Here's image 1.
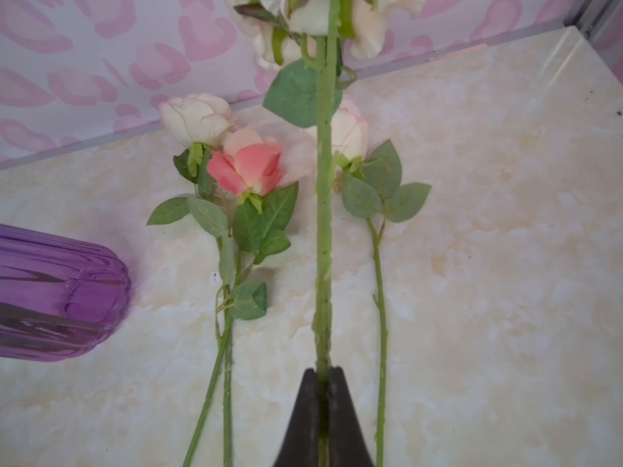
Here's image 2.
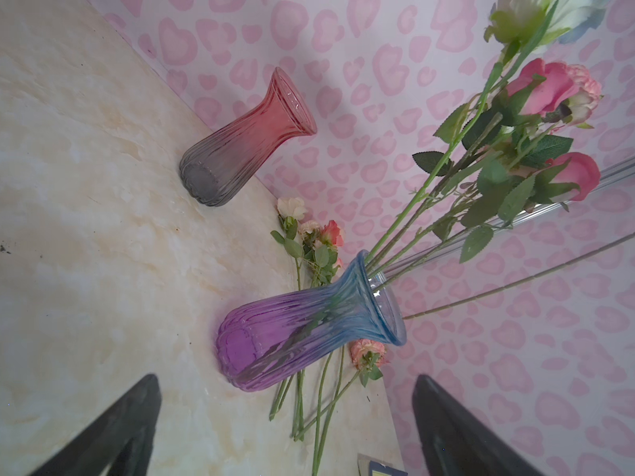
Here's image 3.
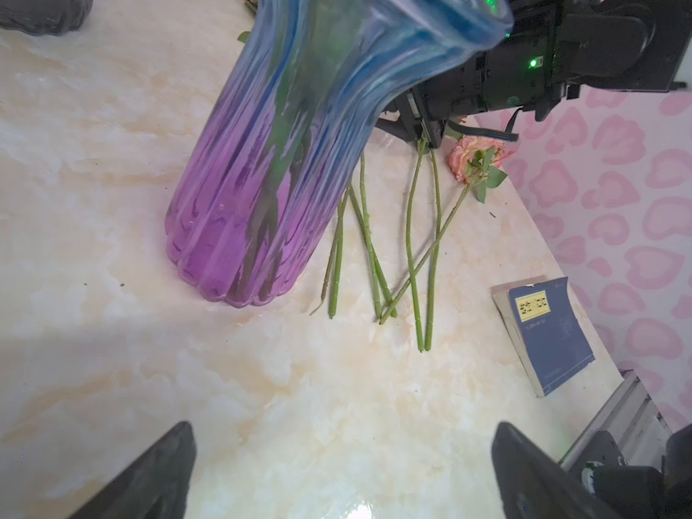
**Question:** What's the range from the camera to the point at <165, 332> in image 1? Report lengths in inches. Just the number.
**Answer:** 10.4

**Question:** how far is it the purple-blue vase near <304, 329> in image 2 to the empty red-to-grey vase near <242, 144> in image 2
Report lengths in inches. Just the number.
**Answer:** 10.3

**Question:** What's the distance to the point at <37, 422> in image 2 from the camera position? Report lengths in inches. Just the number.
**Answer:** 6.7

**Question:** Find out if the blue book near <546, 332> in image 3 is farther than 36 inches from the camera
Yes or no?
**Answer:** no

